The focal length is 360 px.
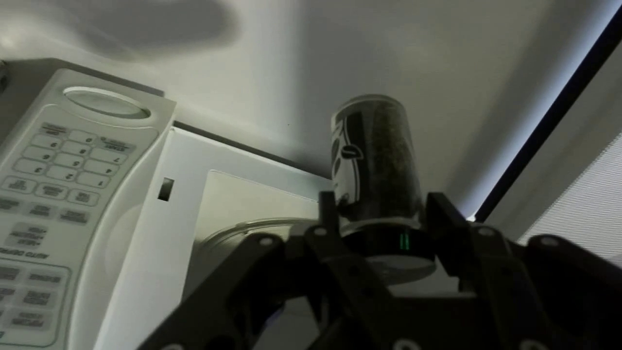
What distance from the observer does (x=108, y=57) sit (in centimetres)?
31.6

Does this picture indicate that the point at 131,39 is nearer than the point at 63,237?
No

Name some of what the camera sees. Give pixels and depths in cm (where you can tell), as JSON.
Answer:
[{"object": "glass turntable", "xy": [262, 226]}, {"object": "control panel", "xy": [73, 170], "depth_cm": 25.2}, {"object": "spice bottle", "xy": [378, 145], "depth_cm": 17.8}]

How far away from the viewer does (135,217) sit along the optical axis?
25.6 centimetres

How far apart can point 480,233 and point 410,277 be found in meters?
0.048

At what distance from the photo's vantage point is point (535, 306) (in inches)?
3.27

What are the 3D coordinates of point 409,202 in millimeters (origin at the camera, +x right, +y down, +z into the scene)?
(43, 12, 160)

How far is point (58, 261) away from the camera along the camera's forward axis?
214 millimetres

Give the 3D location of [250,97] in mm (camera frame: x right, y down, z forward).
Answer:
(-62, -77, 352)

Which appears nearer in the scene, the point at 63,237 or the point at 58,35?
the point at 63,237

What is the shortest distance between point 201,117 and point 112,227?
0.163 m

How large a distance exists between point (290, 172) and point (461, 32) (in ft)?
0.720

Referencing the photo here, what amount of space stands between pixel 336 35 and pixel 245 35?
3.03 inches

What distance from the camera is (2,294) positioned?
19.3 centimetres

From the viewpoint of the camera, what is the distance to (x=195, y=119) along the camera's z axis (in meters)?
0.373

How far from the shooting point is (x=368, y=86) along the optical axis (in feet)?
1.127

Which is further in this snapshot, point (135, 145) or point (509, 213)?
point (509, 213)

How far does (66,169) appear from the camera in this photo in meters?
0.250
